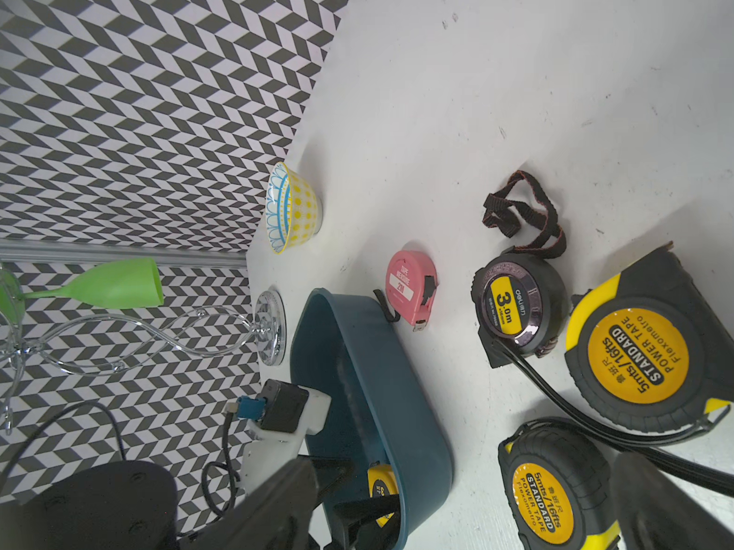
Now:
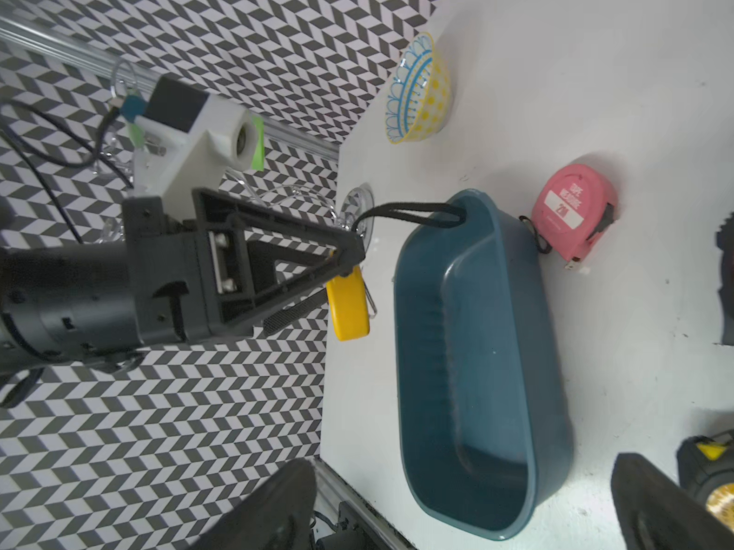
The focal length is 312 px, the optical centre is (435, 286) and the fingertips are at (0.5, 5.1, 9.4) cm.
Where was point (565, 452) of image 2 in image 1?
[447, 479]
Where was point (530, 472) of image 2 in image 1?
[401, 506]
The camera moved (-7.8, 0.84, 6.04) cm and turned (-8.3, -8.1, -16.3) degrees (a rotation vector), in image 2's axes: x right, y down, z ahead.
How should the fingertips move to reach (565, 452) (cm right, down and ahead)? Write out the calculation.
In image 1: (447, 479)
Lens distortion: small
With the camera's turn undone = (447, 479) rotated by (8.3, 8.1, 16.3) degrees = (444, 424)
Disparity in x = 444 - 565 = -121 px
Pixels from centre = 444 - 435 = 9 px
Depth = (focal length · move right - pixels from centre · move ahead) / disparity = (312 · (-7.8) - 9 · 6.04) / (-121) = (-2433.6 - 54.36) / (-121) = -2487.96 / (-121) = 20.6 cm
Right of the camera ≈ 8.4 cm
Down from the camera ≈ 10.1 cm
From the fingertips = (right, down, depth) - fingertips = (8.4, 10.1, 20.6) - (0.5, 5.1, 9.4) = (7.9, 5.0, 11.2) cm
Would the fingertips close on that exact spot? no
